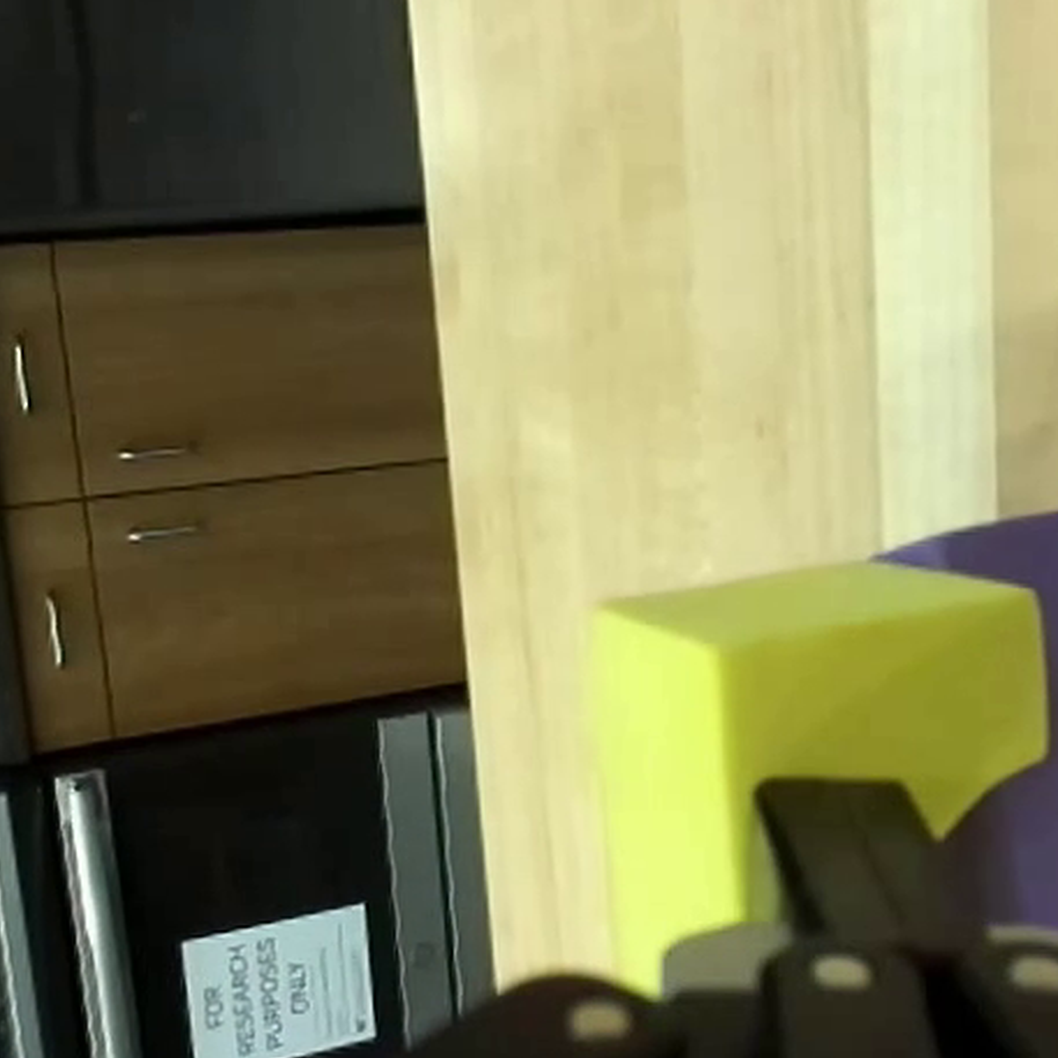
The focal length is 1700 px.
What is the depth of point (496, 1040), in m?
0.116
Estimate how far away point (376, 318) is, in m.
2.492
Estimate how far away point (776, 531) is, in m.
0.301
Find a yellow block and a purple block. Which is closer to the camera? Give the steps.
Yellow block: at (850, 674), depth ≈ 17.2 cm
Purple block: at (1047, 848), depth ≈ 19.2 cm
Comparison: 17.2 < 19.2
Answer: yellow block
